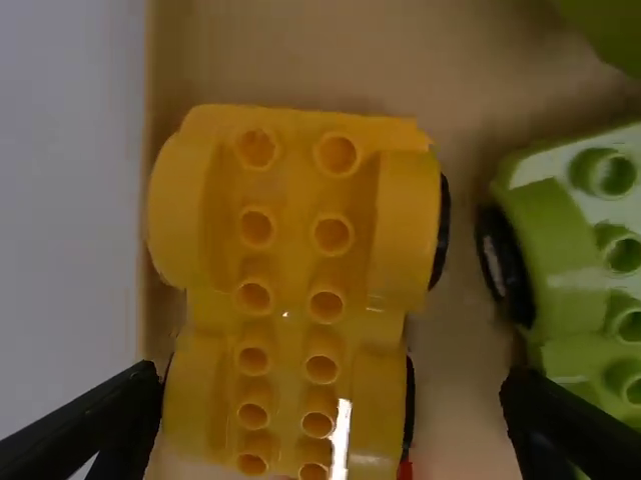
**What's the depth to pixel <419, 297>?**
It's 7.7 cm away.

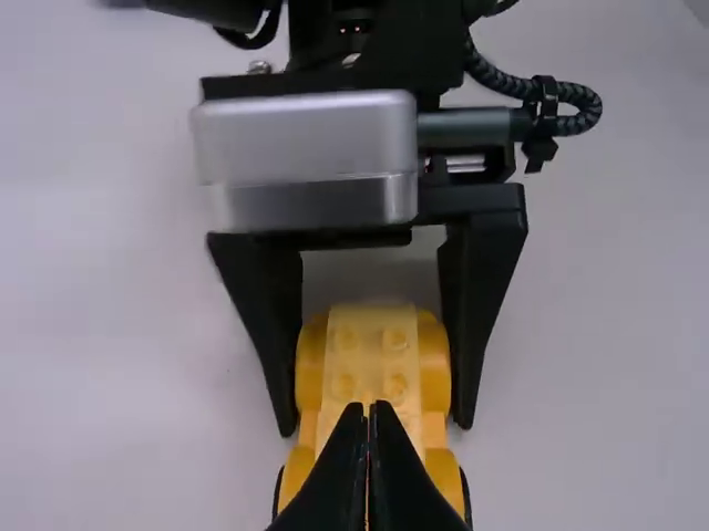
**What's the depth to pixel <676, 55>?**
It's 32.2 cm away.

